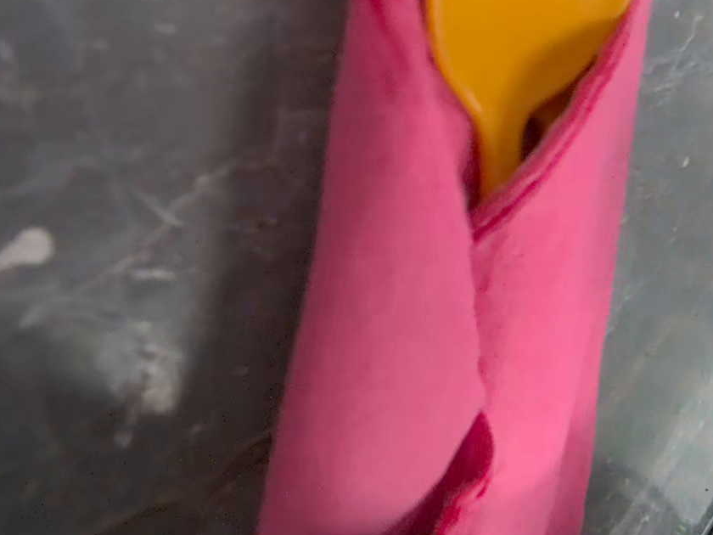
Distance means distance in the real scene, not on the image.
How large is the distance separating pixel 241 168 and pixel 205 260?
1.1 cm

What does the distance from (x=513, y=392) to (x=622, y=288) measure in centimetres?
7.9

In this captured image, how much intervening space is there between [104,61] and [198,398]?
38 mm

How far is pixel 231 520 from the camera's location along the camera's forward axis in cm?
8.2

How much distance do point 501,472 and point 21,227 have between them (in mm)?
83

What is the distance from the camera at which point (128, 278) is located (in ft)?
0.218

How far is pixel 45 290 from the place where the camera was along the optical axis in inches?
2.42

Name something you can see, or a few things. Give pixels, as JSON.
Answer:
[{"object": "rolled paper napkin", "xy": [406, 346]}]

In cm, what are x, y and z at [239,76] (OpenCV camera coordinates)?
(-1.3, -2.1, 6.9)

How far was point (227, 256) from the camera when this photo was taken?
0.073 meters

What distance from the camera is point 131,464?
71 millimetres

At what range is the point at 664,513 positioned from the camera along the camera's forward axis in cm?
24.5

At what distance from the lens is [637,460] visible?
20.1 centimetres

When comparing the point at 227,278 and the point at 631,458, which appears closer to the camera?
the point at 227,278

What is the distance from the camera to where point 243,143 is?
0.235ft

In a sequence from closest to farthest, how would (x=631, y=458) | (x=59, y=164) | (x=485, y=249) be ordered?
1. (x=59, y=164)
2. (x=485, y=249)
3. (x=631, y=458)

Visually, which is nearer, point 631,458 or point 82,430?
point 82,430

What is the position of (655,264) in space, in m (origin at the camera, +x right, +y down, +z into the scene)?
(0.098, -0.001, 0.174)
